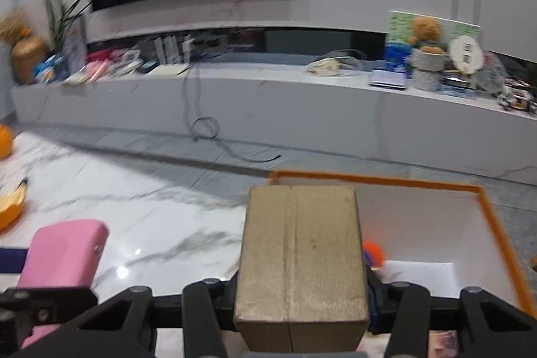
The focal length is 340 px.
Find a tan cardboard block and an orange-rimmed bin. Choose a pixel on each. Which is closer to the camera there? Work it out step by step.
Tan cardboard block: at (301, 258), depth ~ 10.1 cm
Orange-rimmed bin: at (446, 230), depth ~ 34.4 cm
Comparison: 10.1 < 34.4
Answer: tan cardboard block
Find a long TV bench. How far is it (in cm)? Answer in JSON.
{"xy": [286, 97], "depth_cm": 131.6}
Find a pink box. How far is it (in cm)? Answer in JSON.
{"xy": [65, 253], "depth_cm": 15.7}
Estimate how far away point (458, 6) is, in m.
1.163
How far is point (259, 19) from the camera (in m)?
1.408
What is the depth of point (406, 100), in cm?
120.7
